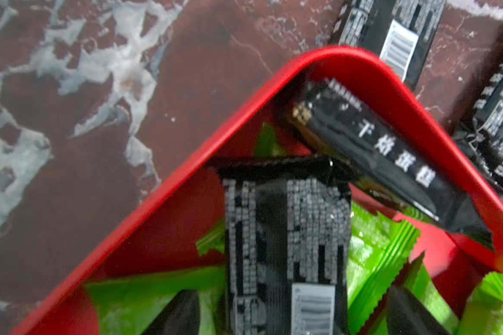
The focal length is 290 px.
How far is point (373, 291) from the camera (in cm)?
12.1
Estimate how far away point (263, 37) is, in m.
0.133
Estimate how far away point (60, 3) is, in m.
0.119
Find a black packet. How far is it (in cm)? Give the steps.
Location: (283, 237)
Edge pixels: (227, 273), (345, 272)
Size in pixels = √((345 - 227)² + (273 - 272)²) = 118 px
Actual size ≈ 4.0 cm
Depth = focal length · actual size / size in pixels = 290 · 4.0 / 118 = 9.8 cm
